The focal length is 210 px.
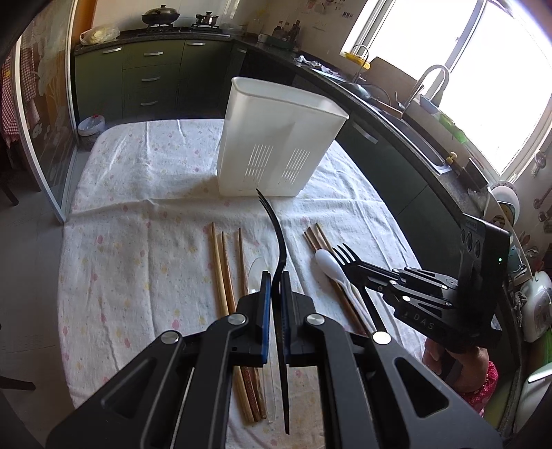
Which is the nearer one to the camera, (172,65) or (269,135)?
(269,135)

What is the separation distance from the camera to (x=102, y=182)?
0.241 metres

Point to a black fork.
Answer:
[276, 228]

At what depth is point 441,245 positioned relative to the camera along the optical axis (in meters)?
0.556

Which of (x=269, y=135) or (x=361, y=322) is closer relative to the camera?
(x=269, y=135)

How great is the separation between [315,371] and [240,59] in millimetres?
1751

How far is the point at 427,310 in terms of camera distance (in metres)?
0.137

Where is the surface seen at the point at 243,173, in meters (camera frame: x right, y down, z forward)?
(-0.040, -0.070, 0.272)

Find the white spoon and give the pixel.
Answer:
(329, 264)

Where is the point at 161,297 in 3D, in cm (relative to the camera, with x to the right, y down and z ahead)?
(-12.0, 7.6, 19.4)

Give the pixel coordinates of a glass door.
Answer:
(41, 104)

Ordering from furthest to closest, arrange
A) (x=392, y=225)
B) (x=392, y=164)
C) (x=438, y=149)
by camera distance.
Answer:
(x=438, y=149), (x=392, y=164), (x=392, y=225)

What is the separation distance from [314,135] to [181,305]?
0.250 metres

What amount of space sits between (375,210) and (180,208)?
36.4 cm

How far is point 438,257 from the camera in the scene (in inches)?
22.56

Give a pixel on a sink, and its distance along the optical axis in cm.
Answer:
(424, 141), 82.9 cm

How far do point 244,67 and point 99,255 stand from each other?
60.97 inches

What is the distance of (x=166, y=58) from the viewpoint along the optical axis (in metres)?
1.065

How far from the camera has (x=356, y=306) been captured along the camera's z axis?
264 mm

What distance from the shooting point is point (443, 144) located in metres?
0.835

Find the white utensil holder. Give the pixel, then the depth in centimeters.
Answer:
[276,138], 23.6 centimeters

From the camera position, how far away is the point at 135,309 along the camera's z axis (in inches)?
6.91
